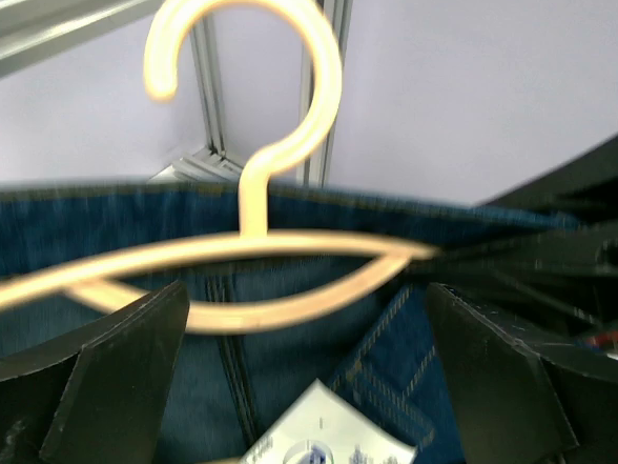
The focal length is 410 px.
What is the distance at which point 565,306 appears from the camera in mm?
159

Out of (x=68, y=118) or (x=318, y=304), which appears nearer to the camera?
(x=318, y=304)

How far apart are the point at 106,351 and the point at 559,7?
48.8 centimetres

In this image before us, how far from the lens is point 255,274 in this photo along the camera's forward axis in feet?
0.533

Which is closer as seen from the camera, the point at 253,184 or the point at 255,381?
the point at 253,184

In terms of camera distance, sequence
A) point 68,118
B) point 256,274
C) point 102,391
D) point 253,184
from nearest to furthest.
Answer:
point 102,391
point 253,184
point 256,274
point 68,118

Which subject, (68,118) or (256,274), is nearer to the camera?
(256,274)

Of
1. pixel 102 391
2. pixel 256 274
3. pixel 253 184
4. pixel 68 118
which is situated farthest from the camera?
pixel 68 118

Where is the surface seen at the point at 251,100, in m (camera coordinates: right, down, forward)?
(-0.107, -0.245, 0.773)

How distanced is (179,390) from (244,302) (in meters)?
0.050

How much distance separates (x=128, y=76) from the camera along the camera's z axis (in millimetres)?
662

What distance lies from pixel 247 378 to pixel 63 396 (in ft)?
0.348

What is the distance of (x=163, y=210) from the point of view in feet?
0.473

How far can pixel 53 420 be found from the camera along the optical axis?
0.072m

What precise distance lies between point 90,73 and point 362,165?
429 mm

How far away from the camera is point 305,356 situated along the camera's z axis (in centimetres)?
18.0

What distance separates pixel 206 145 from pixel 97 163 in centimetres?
26.6

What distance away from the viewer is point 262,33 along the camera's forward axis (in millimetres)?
659

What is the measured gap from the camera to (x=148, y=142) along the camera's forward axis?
30.20 inches

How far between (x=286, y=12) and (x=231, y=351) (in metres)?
0.129

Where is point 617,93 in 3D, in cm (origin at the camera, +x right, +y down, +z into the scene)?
(31.4, -14.1, 41.2)

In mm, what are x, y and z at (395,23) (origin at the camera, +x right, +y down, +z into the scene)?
(104, -249, 492)

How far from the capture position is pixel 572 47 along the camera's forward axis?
1.349 feet
